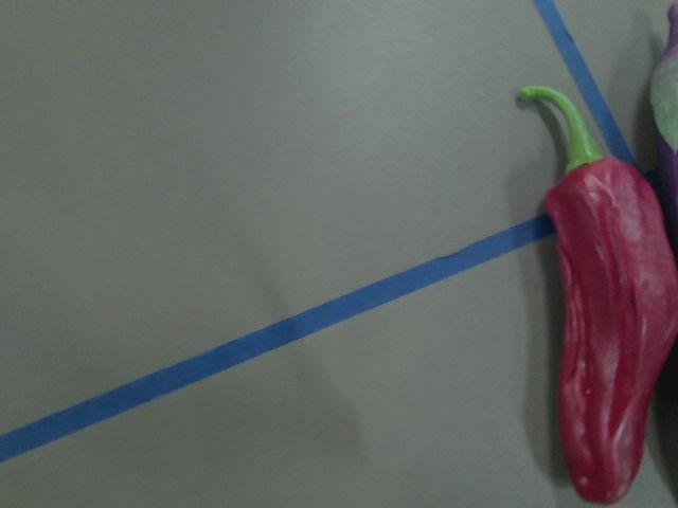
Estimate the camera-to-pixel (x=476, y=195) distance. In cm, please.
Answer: 21.5 centimetres
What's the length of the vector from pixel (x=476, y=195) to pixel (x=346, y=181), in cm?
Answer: 5.7 centimetres
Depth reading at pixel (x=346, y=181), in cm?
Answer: 21.2 centimetres
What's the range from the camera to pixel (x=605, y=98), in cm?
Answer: 22.8 centimetres
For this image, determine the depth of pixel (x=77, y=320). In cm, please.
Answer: 19.5 centimetres
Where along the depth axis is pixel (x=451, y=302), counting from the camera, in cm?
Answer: 20.8 centimetres
